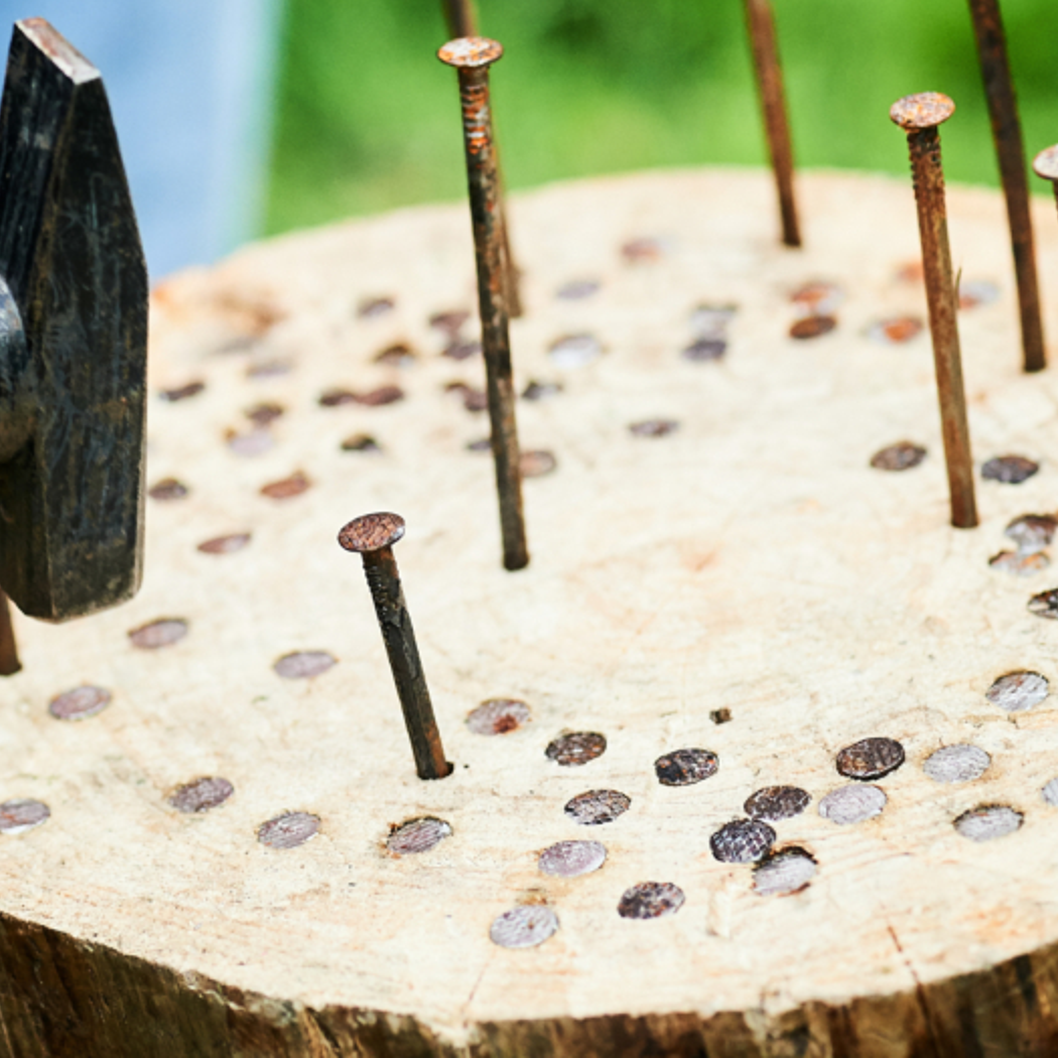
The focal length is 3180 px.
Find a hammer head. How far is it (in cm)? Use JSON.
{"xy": [63, 341], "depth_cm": 58.4}
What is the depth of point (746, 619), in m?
0.627
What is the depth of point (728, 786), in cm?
58.1
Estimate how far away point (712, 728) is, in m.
0.598
